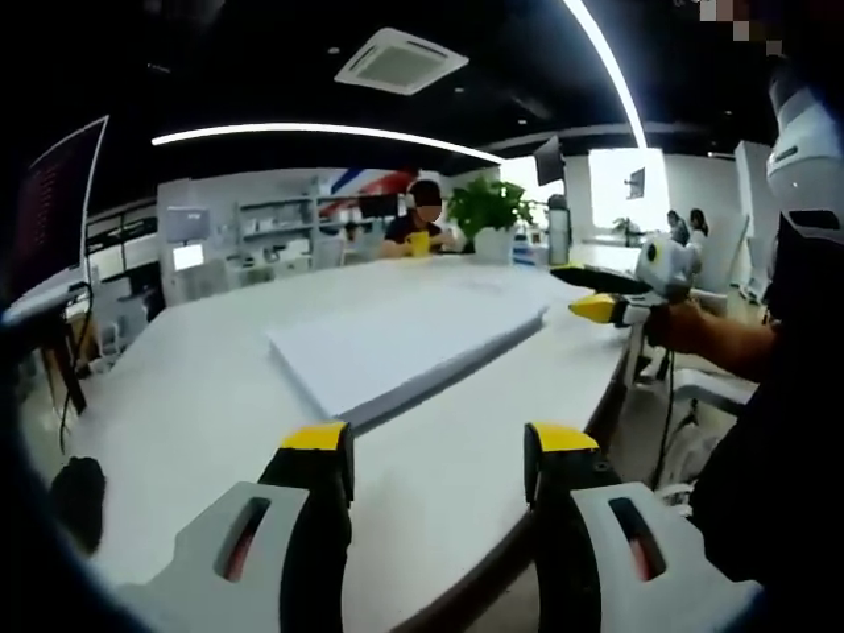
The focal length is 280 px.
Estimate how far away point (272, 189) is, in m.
4.323
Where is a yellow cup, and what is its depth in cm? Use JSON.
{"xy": [420, 240], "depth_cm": 132.2}
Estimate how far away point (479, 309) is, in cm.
36.7
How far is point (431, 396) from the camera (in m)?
0.212
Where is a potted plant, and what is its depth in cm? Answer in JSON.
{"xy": [488, 207], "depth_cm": 87.9}
